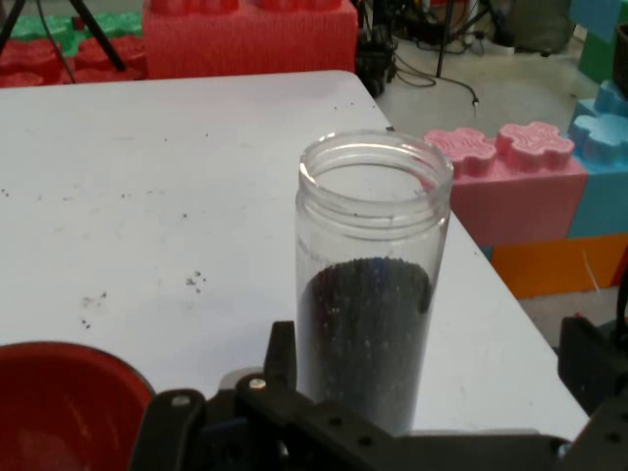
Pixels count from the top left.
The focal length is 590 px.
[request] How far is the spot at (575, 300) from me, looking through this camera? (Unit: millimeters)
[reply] Depth: 1270 mm.
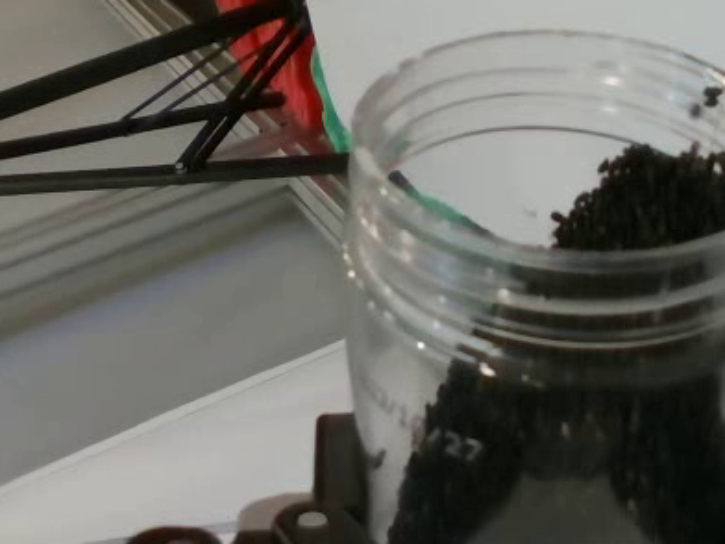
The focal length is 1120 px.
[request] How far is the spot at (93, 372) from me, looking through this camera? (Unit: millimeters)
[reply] Depth: 1000 mm.
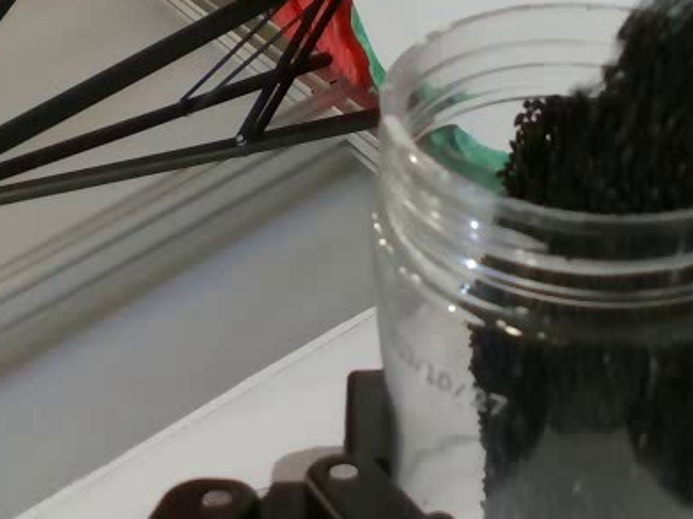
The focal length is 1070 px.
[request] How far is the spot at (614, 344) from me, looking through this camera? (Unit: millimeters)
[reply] Depth: 136 mm.
